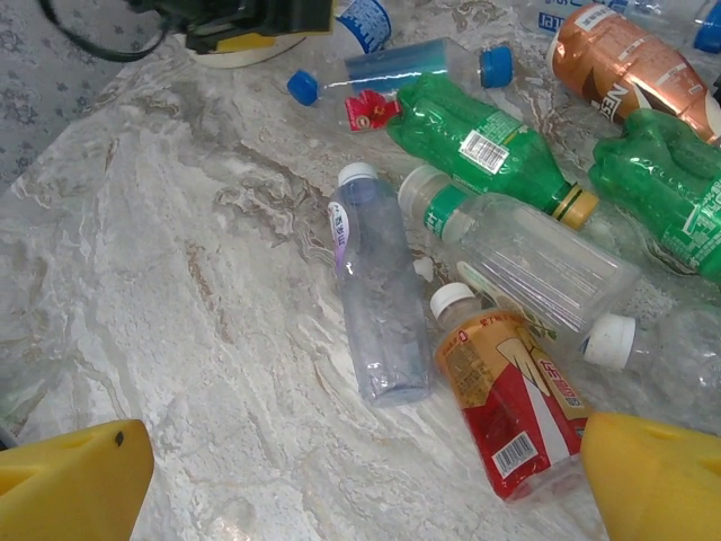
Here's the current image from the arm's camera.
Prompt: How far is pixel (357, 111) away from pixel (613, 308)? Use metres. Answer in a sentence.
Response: Measured in 3D, the distance from pixel (357, 111) to pixel (613, 308) is 0.264 m.

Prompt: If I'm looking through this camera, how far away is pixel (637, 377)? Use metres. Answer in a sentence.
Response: In this image, the depth of pixel (637, 377) is roughly 0.264 m.

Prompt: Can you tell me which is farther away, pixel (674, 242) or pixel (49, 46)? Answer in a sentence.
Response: Comparing pixel (674, 242) with pixel (49, 46), the object at greater depth is pixel (49, 46).

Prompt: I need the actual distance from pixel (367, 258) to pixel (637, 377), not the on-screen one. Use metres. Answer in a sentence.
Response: distance from pixel (367, 258) to pixel (637, 377) is roughly 0.180 m

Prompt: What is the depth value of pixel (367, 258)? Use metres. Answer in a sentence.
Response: From where the picture was taken, pixel (367, 258) is about 0.294 m away.

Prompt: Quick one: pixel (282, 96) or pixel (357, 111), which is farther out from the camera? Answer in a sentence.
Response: Given pixel (357, 111) and pixel (282, 96), the farther one from the lens is pixel (282, 96).

